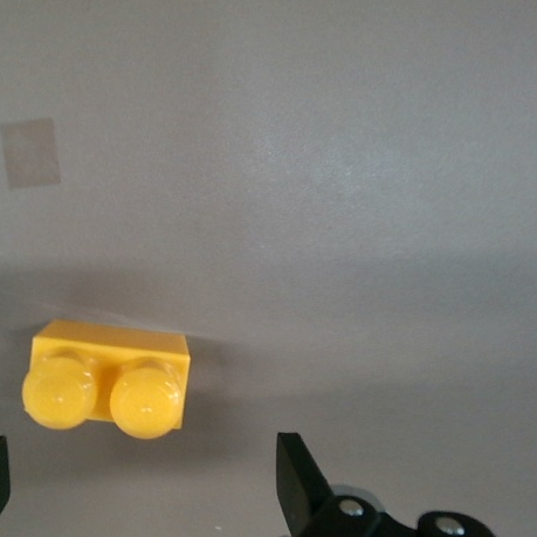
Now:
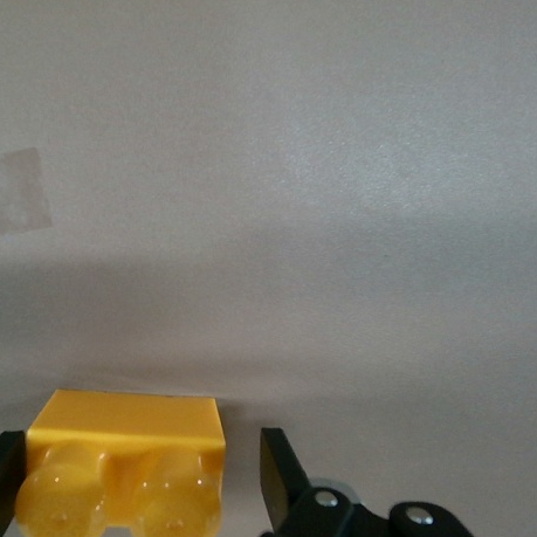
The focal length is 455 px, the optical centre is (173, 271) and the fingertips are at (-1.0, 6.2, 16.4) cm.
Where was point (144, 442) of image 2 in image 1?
[124, 352]
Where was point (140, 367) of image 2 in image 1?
[125, 306]
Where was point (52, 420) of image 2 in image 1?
[52, 334]
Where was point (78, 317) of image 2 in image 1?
[77, 261]
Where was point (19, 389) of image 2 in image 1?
[23, 317]
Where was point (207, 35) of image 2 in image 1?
[197, 38]
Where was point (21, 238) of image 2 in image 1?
[34, 191]
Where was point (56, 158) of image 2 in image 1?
[68, 128]
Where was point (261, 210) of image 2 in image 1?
[232, 181]
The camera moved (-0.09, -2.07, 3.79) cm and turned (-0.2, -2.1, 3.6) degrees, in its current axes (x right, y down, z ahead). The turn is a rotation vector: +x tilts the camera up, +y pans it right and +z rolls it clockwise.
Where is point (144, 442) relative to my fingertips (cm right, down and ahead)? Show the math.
In image 1: (124, 352)
Lens distortion: small
Corrected for the turn = (124, 352) rotated by (0.2, 2.1, -3.6) degrees = (146, 353)
Shift in y = 353 − 442 = -89 px
Pixels from centre = 353 − 271 = 82 px
Depth = (focal length × move down − pixels from centre × move ahead) ÷ shift = (455 × (-2.07) − 82 × 3.79) ÷ (-89) = (-941.85 − 310.78) ÷ (-89) = -1252.63 ÷ (-89) = 14.1 cm
Right of the camera = (x − centre x) × depth ÷ focal length = (144 − 173) × 14.1 ÷ 455 = -0.9 cm
Down from the camera = (y − centre y) × depth ÷ focal length = (442 − 271) × 14.1 ÷ 455 = 5.3 cm
Offset = (right, down, depth) − fingertips = (-0.9, 5.3, 14.1) − (-1.0, 6.2, 16.4) = (0.1, -0.9, -2.3) cm
Would the fingertips close on that exact spot? maybe
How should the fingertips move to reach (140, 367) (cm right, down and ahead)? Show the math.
In image 1: (125, 306)
Lens distortion: small
Corrected for the turn = (125, 306) rotated by (0.2, 2.1, -3.6) degrees = (144, 307)
Shift in y = 307 − 367 = -60 px
Pixels from centre = 307 − 271 = 36 px
Depth = (focal length × move down − pixels from centre × move ahead) ÷ shift = (455 × (-2.07) − 36 × 3.79) ÷ (-60) = (-941.85 − 136.44) ÷ (-60) = -1078.29 ÷ (-60) = 18.0 cm
Right of the camera = (x − centre x) × depth ÷ focal length = (140 − 173) × 18.0 ÷ 455 = -1.3 cm
Down from the camera = (y − centre y) × depth ÷ focal length = (367 − 271) × 18.0 ÷ 455 = 3.8 cm
Offset = (right, down, depth) − fingertips = (-1.3, 3.8, 18.0) − (-1.0, 6.2, 16.4) = (-0.3, -2.4, 1.6) cm
Would the fingertips close on that exact spot? no
